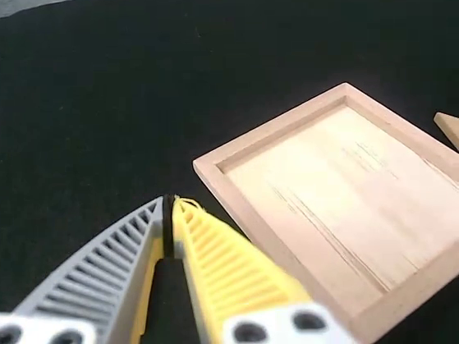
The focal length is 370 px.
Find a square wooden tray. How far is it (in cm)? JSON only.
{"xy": [328, 187], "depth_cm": 20.5}
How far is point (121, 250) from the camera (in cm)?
9.8
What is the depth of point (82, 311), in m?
0.078
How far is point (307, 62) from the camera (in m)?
0.265
